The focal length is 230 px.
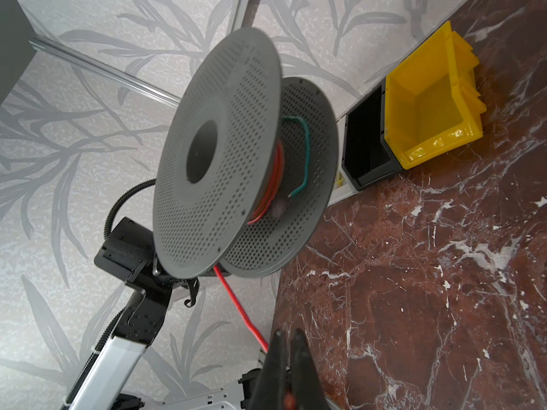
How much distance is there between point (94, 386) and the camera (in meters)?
0.347

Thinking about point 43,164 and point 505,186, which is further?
point 43,164

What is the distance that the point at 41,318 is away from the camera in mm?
644

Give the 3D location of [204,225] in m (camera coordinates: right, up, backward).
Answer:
(-0.051, -0.014, -0.176)

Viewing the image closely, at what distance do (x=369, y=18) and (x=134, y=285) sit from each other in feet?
2.238

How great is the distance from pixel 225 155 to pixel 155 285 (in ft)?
0.905

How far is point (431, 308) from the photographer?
12.86 inches

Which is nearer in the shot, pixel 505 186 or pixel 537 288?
pixel 537 288

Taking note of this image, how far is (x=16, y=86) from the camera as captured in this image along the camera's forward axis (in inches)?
29.15

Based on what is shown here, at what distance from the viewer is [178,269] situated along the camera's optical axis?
189 millimetres

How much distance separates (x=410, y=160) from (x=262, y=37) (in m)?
0.335

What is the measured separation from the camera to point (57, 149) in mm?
742

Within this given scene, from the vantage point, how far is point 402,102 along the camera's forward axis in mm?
436

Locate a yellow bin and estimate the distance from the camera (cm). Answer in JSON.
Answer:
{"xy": [430, 95], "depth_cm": 42.9}

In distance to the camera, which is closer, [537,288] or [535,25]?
[537,288]

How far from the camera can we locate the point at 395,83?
0.442 m

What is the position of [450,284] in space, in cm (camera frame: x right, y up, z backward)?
(25.0, -10.5, -31.1)

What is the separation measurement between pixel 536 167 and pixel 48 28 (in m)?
1.195

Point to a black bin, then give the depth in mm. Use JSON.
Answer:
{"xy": [367, 148], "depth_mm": 545}
